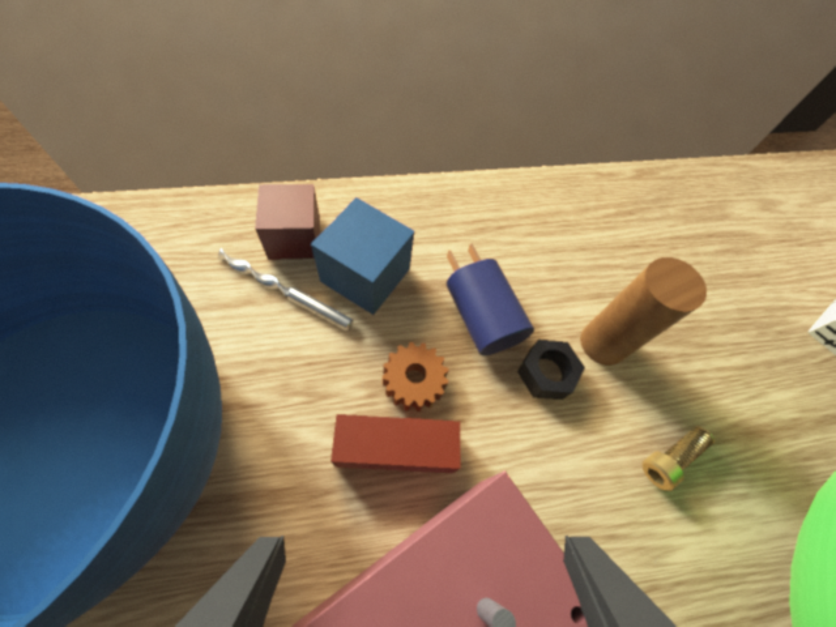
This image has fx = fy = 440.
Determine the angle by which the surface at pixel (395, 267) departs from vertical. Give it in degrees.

1°.

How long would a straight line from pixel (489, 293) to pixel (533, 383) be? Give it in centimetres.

5 centimetres.

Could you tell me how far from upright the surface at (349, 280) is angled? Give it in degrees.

0°.

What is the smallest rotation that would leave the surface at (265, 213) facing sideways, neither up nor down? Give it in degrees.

90°.

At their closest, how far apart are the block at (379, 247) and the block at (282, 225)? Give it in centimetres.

1 centimetre.

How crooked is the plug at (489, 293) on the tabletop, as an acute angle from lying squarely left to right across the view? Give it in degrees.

68°.

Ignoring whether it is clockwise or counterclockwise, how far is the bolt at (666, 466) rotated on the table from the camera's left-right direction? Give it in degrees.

33°.

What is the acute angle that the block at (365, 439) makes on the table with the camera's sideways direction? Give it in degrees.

2°.

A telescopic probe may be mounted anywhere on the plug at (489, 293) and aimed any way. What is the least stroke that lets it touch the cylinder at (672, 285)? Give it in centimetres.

3 centimetres.

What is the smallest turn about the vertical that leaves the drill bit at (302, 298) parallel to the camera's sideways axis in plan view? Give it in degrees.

29°.

